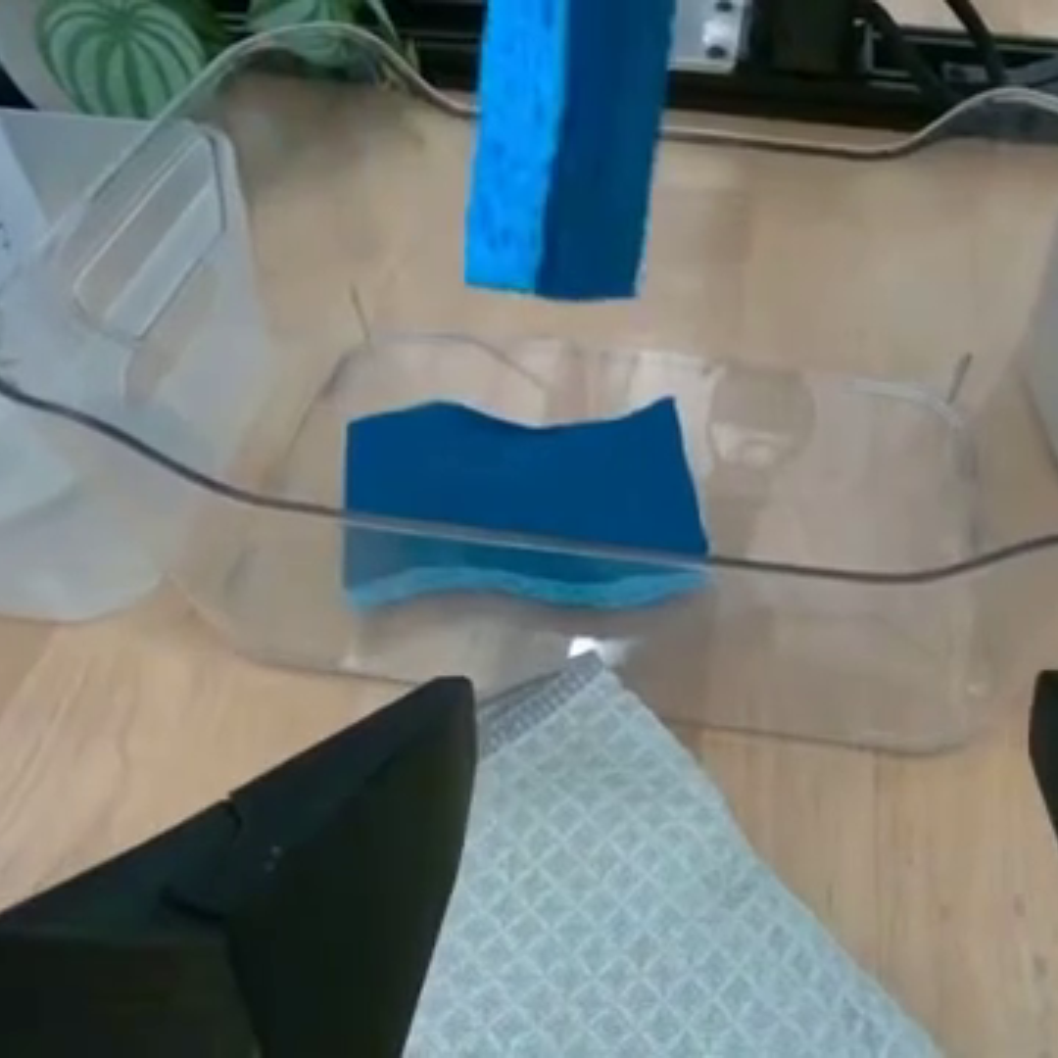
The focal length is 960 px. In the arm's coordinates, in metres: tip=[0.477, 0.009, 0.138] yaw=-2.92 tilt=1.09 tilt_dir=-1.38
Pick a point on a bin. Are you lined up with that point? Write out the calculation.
Bin: at (859, 486)
Where the gripper would land, going straight down: (684, 1014)
Offset right in the image: about 0.062 m
Offset up in the image: about 0.169 m
Image right, in the arm's axes = (cos(yaw), sin(yaw)) = (cos(-2.92), sin(-2.92)) = (-0.976, -0.220)
Image up, in the arm's axes = (-sin(yaw), cos(yaw)) = (0.220, -0.976)
Move = offset right * image right + offset up * image up = 0.062 * (-0.976, -0.220) + 0.169 * (0.220, -0.976) = (-0.023, -0.179) m
Target = tip + move = (0.477, 0.009) + (-0.023, -0.179) = (0.454, -0.170) m
Length of the move = sqrt((-0.023)^2 + (-0.179)^2) = 0.180 m
Lined up (within 0.02 m)? 0.180 >= 0.02, so no
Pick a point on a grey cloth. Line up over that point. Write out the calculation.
Grey cloth: at (630, 865)
Where the gripper would land, going straight down: (684, 1014)
Offset right in the image: about -0.013 m
Offset up in the image: about 0.031 m
Image right, in the arm's axes = (cos(yaw), sin(yaw)) = (cos(-2.92), sin(-2.92)) = (-0.976, -0.220)
Image up, in the arm's axes = (-sin(yaw), cos(yaw)) = (0.220, -0.976)
Move = offset right * image right + offset up * image up = -0.013 * (-0.976, -0.220) + 0.031 * (0.220, -0.976) = (0.020, -0.027) m
Target = tip + move = (0.477, 0.009) + (0.020, -0.027) = (0.497, -0.018) m
Length of the move = sqrt(0.020^2 + (-0.027)^2) = 0.034 m
Lined up before moving (within 0.02 m)? 0.034 >= 0.02, so no
